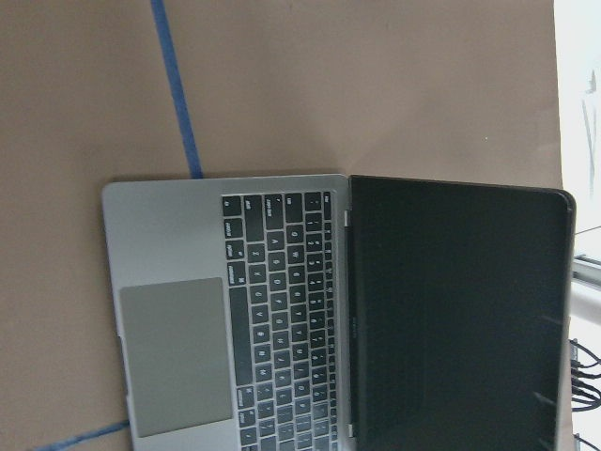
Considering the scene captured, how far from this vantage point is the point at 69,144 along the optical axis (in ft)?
1.11

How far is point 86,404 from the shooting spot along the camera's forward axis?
369 millimetres

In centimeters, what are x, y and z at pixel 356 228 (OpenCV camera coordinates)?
(5.2, 0.1, 40.6)

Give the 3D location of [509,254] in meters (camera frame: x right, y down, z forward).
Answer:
(0.128, 0.016, 0.269)

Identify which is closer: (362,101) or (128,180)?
(128,180)

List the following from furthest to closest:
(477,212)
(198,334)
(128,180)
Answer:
(198,334) → (128,180) → (477,212)

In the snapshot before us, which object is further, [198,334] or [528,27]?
[528,27]

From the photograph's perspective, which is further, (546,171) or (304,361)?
(546,171)

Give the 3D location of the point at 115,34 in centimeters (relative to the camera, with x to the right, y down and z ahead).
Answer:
(-14.3, -15.0, 33.7)

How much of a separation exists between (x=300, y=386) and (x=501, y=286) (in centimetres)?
21.8

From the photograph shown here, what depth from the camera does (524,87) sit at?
469mm

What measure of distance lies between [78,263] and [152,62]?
0.17 metres

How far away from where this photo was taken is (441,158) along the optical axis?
44.9 centimetres

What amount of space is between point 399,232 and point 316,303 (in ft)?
0.34

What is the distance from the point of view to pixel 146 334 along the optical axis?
364mm

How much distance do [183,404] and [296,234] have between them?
17.8cm

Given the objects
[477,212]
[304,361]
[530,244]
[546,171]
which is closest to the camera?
[530,244]

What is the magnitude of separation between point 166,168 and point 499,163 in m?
0.34

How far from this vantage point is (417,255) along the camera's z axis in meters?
0.35

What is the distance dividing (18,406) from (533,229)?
40.1 centimetres

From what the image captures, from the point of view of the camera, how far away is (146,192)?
345 mm

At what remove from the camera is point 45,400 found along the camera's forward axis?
0.36 meters

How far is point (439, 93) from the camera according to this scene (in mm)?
437
